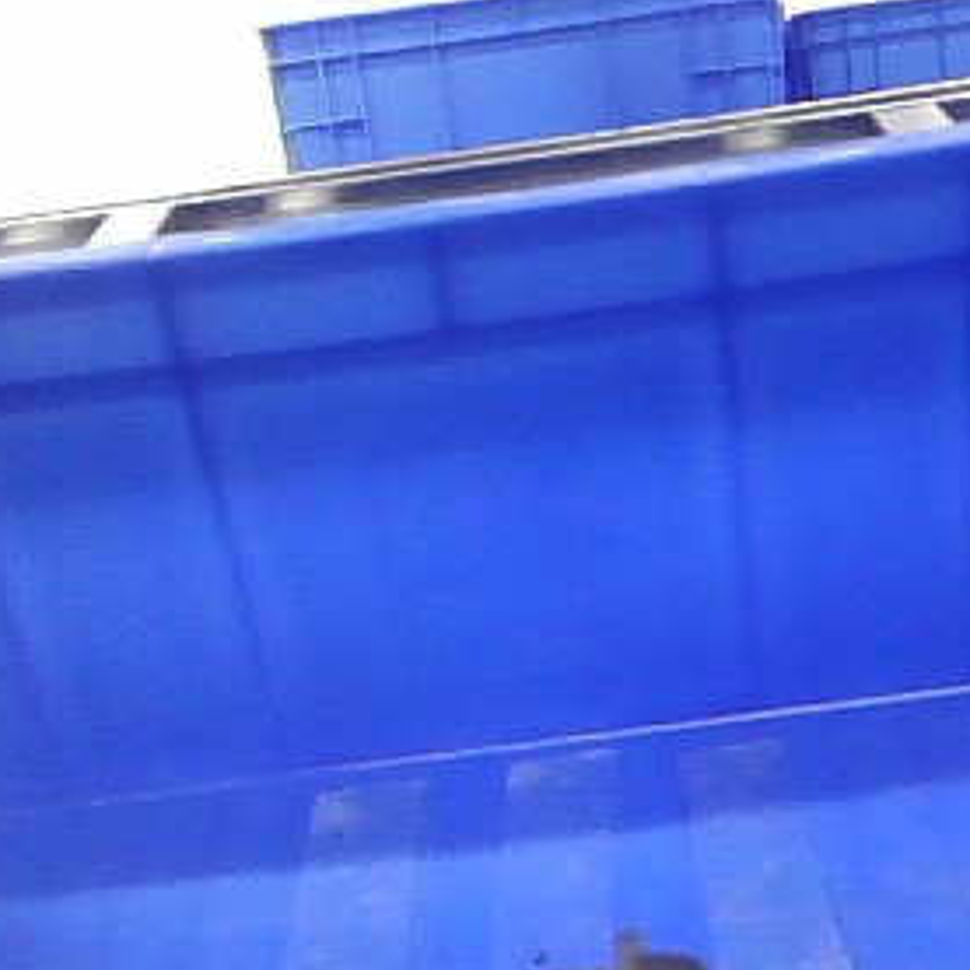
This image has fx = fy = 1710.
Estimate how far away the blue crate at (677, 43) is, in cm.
132.0
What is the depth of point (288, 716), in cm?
48.2
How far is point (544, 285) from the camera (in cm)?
42.5
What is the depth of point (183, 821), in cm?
48.0
